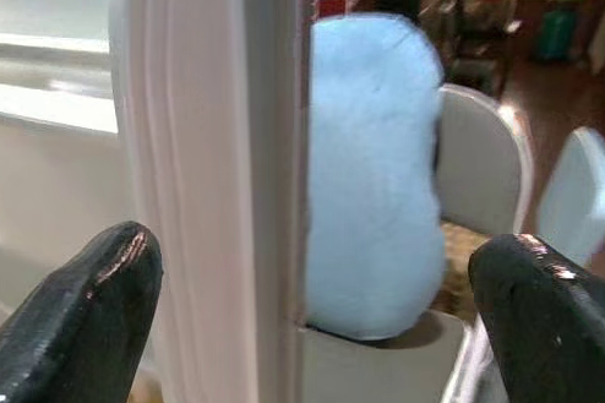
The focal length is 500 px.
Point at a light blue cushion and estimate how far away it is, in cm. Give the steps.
Location: (374, 270)
Edge pixels: (375, 15), (375, 338)
Apparent size = 338 - 15 = 323 px
True size ≈ 43.3 cm
Distance from the camera = focal length * true size / apparent size = 500 * 43.3 / 323 = 67.0 cm
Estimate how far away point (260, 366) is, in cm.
34.0
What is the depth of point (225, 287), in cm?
30.8
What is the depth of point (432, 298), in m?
0.676
